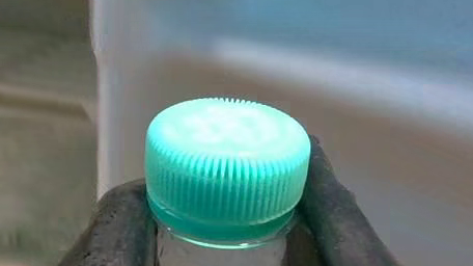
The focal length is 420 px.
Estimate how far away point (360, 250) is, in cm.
6.3
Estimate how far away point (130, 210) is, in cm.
7.6
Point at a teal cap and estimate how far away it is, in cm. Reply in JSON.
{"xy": [226, 161], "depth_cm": 6.9}
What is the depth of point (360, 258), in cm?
6.2
